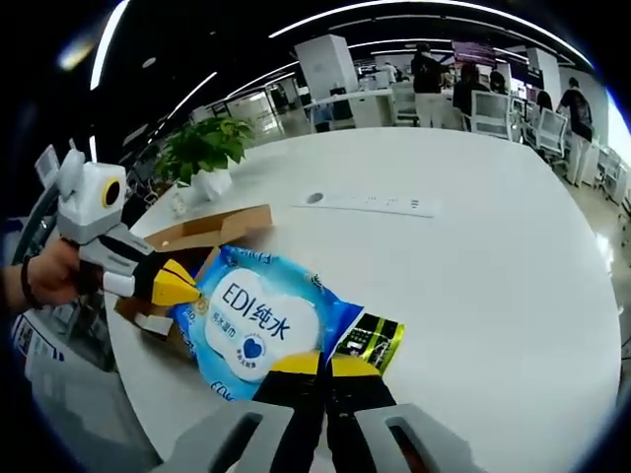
Looking from the camera, how much further away is the surface at 179,260 than the surface at 271,346?
Options: 8.4 in | 4.5 in
8.4 in
Looking from the camera, how much further away is the surface at 396,123 than the surface at 444,400?
Options: 181.9 in | 92.2 in
92.2 in
Looking from the camera, how much further away is the surface at 277,119 than the surface at 391,294?
Options: 366.7 in | 177.7 in
177.7 in
The surface at 185,229 — depth?
Options: 5.1 in | 9.8 in | 19.0 in
19.0 in
What's the 3D distance the surface at 271,346 to the surface at 396,123?
Options: 128.4 in | 451.9 in | 240.9 in
128.4 in
